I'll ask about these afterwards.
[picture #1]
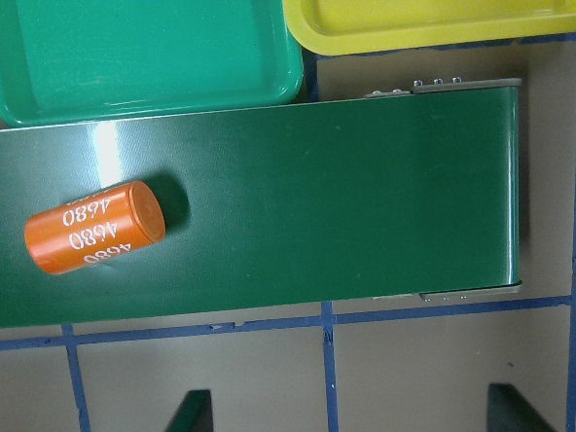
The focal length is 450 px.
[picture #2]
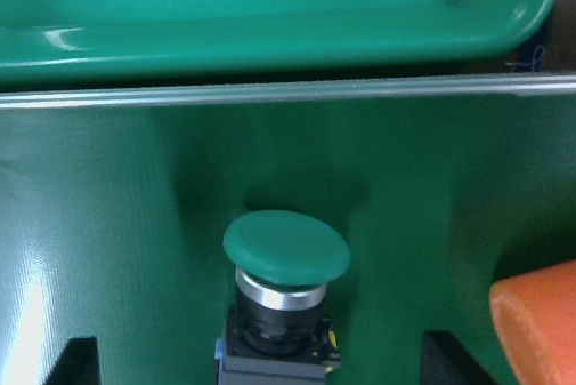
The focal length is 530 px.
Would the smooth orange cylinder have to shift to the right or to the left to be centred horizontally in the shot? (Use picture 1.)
Right

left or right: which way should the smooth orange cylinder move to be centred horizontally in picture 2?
Left

